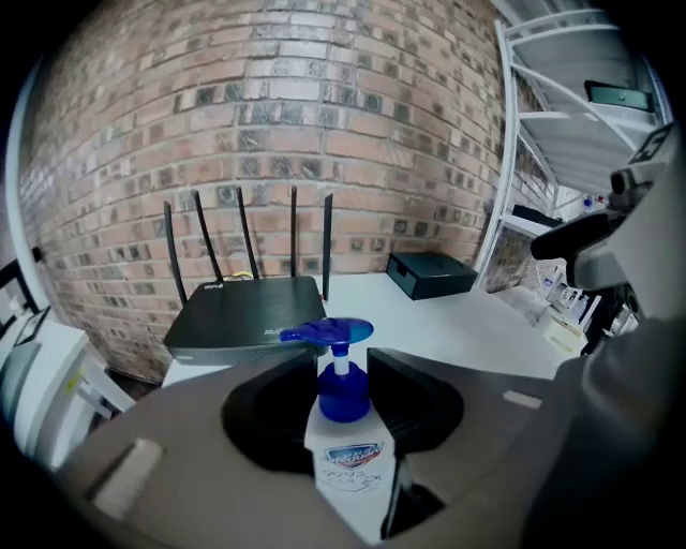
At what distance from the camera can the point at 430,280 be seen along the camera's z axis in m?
0.358

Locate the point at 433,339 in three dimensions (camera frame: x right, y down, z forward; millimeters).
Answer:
(166, 127, 262)

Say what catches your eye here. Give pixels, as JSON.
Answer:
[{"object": "white pump bottle", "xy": [345, 444]}]

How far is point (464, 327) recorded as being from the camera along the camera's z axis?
0.943 ft

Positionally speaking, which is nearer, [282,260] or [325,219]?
[325,219]

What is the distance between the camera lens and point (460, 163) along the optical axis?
1.277ft

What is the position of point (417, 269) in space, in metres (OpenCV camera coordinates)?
(0.184, -0.003, 0.379)

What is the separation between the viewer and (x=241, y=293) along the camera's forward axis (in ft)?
0.881

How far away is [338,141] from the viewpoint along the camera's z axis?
305 millimetres

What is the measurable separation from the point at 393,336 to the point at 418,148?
0.464m

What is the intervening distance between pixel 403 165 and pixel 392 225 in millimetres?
164

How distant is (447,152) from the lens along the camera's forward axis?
36.7 centimetres

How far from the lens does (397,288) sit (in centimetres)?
41.6

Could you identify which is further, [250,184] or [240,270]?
[240,270]

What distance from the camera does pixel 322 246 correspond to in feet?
1.352

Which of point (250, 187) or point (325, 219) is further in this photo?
point (250, 187)

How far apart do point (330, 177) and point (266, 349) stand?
0.359 metres

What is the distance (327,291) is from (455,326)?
277mm
